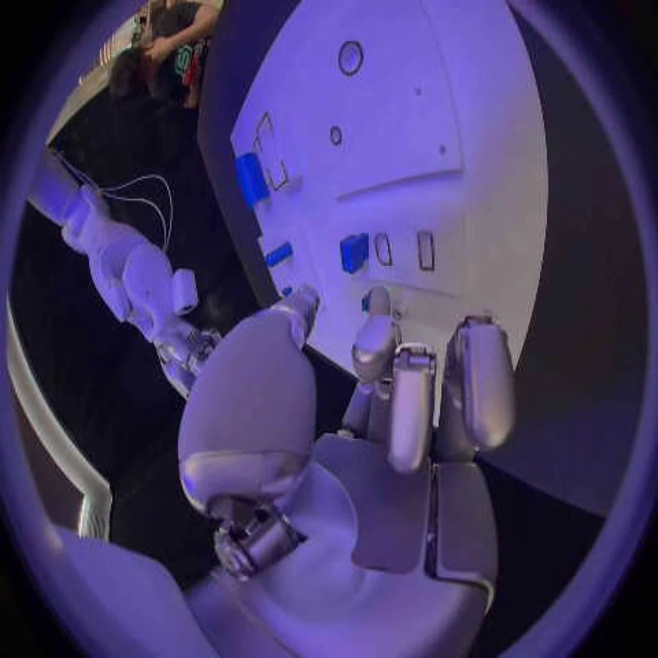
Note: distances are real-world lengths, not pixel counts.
Distance (pixel (x=267, y=222), pixel (x=299, y=170)) - 5.0 inches
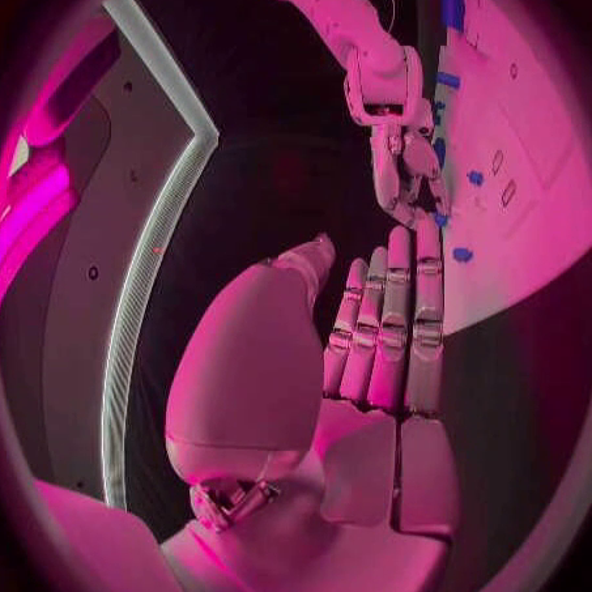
Distance (pixel (x=231, y=263), pixel (x=158, y=234)) - 32.2 inches
